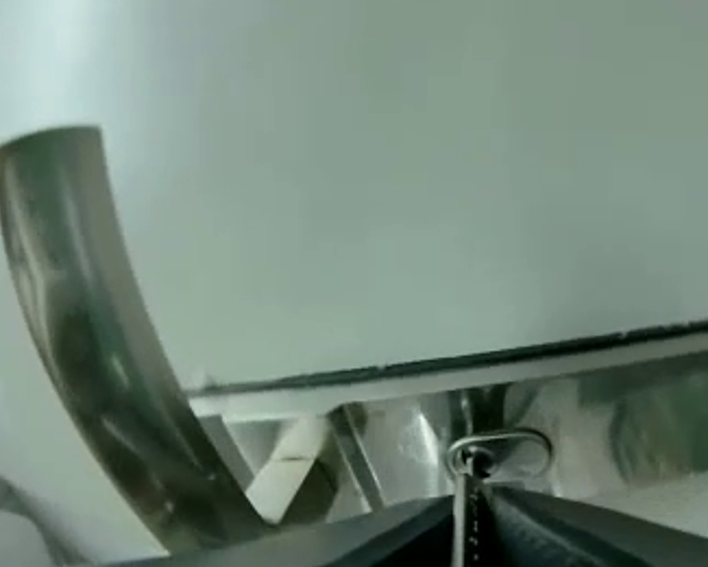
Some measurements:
Seen from the camera, the spot at <482, 310> lies at a depth of 4.0 inches.
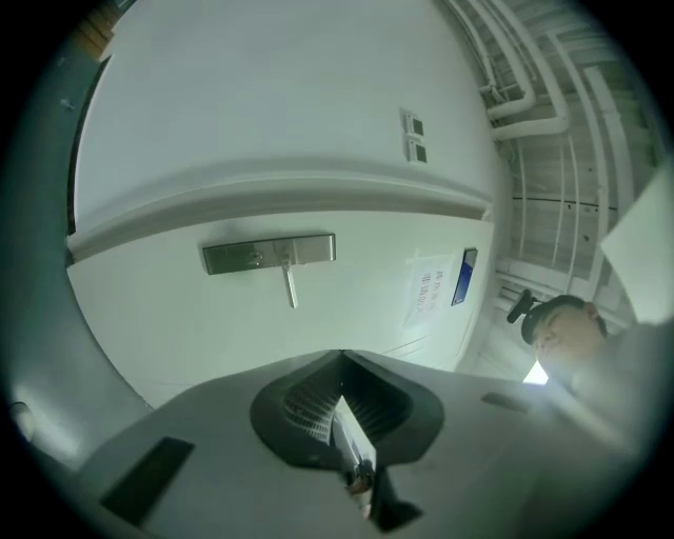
Seen from the camera, the spot at <467, 174> lies at a depth of 25.4 inches.
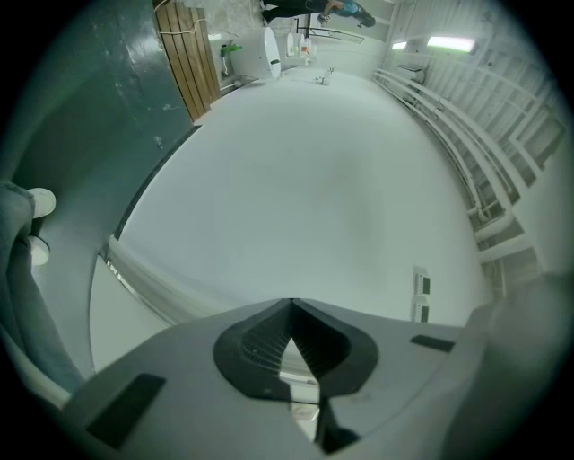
Seen from the camera, the spot at <224, 220> lies at a depth of 19.1 inches.
